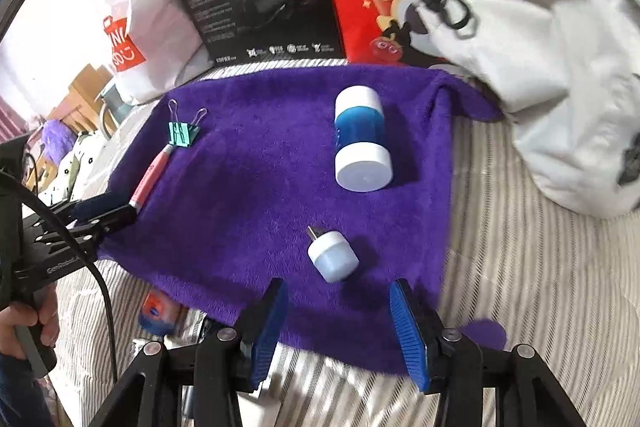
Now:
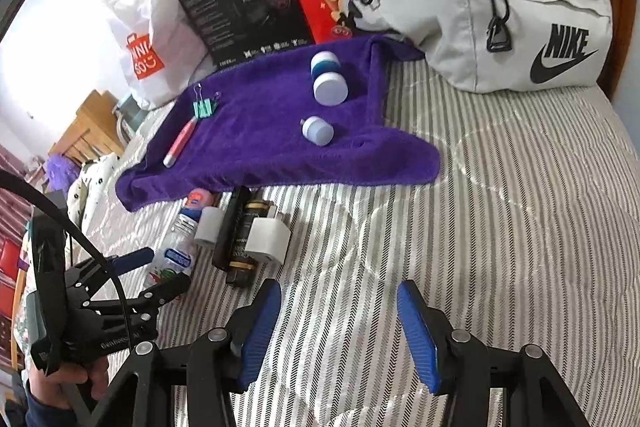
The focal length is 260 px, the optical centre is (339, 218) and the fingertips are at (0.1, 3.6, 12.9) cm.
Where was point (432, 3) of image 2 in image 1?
[574, 74]
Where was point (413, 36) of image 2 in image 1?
[511, 102]
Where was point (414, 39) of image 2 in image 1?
[508, 104]
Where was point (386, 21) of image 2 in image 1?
[482, 69]
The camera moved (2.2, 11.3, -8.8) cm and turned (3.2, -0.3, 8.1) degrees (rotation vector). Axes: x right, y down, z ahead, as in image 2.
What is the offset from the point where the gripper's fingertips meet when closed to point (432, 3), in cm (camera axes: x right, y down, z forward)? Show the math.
Match in image 1: (574, 74)
Lens distortion: too large to triangulate
Estimated depth ~ 17.1 cm
Right of the camera ~ 8.8 cm
Down from the camera ~ -20.3 cm
Offset = (right, down, depth) - fingertips = (8.8, -20.3, 17.1) - (0.1, 3.6, 12.9) = (8.7, -23.9, 4.2) cm
Would the fingertips close on that exact spot? no
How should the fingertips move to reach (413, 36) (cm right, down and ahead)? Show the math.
Match in image 1: (511, 102)
Lens distortion: too large to triangulate
Estimated depth ~ 21.7 cm
Right of the camera ~ 7.9 cm
Down from the camera ~ -19.1 cm
Offset = (right, down, depth) - fingertips = (7.9, -19.1, 21.7) - (0.1, 3.6, 12.9) = (7.8, -22.7, 8.8) cm
Would the fingertips close on that exact spot? no
